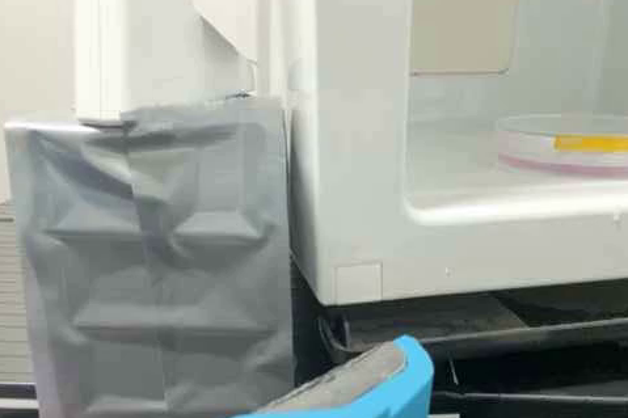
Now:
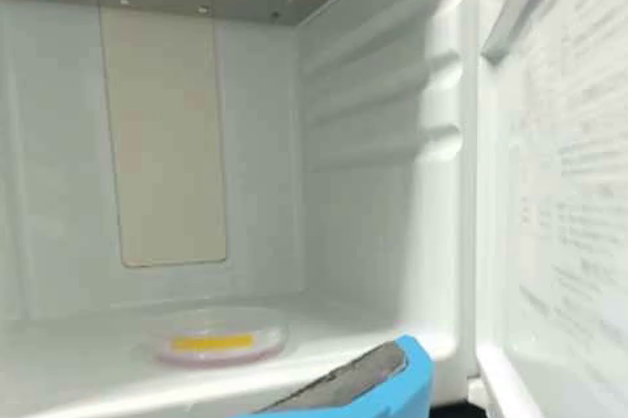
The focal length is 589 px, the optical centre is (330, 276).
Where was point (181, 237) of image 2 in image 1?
[461, 41]
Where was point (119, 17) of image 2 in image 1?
out of view
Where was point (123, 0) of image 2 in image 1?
out of view
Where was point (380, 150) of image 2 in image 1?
out of view
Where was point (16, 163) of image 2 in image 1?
out of view
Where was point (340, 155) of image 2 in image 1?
out of view
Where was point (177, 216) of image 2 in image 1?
[461, 13]
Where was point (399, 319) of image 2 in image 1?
out of view
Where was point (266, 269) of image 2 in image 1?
[552, 87]
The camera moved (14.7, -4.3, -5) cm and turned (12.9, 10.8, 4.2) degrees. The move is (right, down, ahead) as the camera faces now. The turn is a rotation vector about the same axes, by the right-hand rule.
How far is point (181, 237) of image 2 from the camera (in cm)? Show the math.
In image 1: (461, 41)
Lens distortion: small
With the camera's turn undone = (461, 41) rotated by (-12.9, -10.8, -4.2) degrees = (332, 183)
Disparity in x = 332 - 181 = 151 px
Pixels from centre = 332 - 330 = 2 px
Depth = (focal length · move right - pixels from centre · move ahead) / disparity = (589 · 14.7 - 2 · (-5)) / 151 = (8658.3 - (-10)) / 151 = 8668.3 / 151 = 57.4 cm
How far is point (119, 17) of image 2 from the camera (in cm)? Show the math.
In image 1: out of view, so can't triangulate
Depth ≈ 53.7 cm
